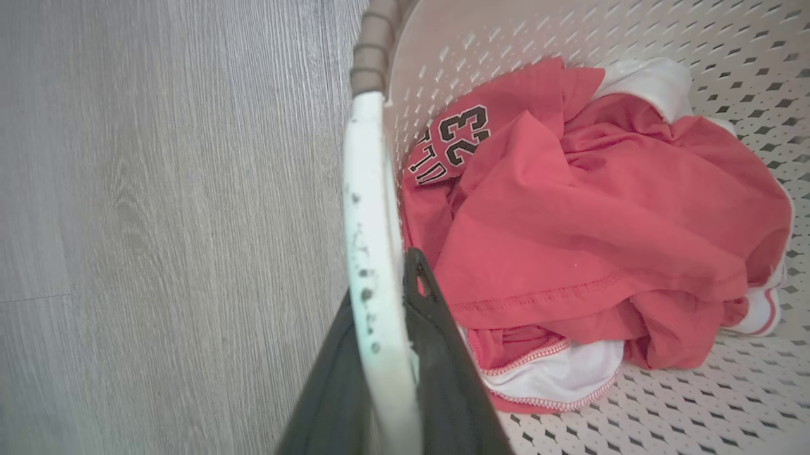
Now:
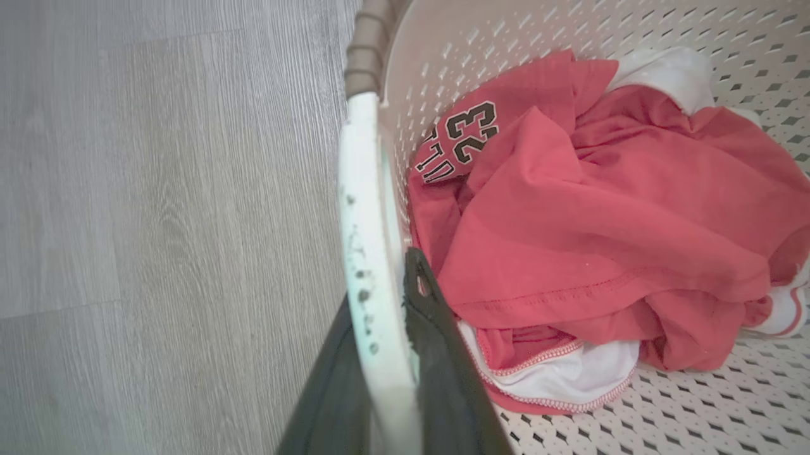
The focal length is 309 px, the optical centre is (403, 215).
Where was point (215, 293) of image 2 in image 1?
[180, 290]
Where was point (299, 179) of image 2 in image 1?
[281, 161]
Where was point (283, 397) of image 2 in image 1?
[258, 407]
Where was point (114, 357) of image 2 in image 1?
[65, 358]
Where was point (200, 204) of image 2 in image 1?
[162, 186]
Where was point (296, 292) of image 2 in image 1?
[275, 292]
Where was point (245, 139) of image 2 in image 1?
[216, 110]
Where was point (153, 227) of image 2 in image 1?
[106, 211]
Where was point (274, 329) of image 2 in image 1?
[249, 333]
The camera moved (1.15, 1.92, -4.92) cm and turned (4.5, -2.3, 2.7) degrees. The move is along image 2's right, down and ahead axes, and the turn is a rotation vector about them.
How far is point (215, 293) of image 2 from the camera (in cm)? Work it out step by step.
In image 1: (180, 290)
Lens distortion: small
With the camera's turn undone = (180, 290) rotated by (-4.5, 2.3, -2.7) degrees = (198, 324)
Shift in y = 324 - 293 = 31 px
Pixels from centre = 324 - 215 = 109 px
Depth = (focal length · move down - pixels from centre · move ahead) / shift = (309 · 1.92 - 109 · (-4.92)) / 31 = (593.28 - (-536.28)) / 31 = 1129.56 / 31 = 36.4 cm
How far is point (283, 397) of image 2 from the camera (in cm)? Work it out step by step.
In image 1: (258, 407)
Lens distortion: small
With the camera's turn undone = (258, 407) rotated by (-4.5, 2.3, -2.7) degrees = (275, 445)
Shift in y = 445 - 397 = 48 px
Pixels from centre = 445 - 215 = 230 px
Depth = (focal length · move down - pixels from centre · move ahead) / shift = (309 · 1.92 - 230 · (-4.92)) / 48 = (593.28 - (-1131.6)) / 48 = 1724.88 / 48 = 35.9 cm
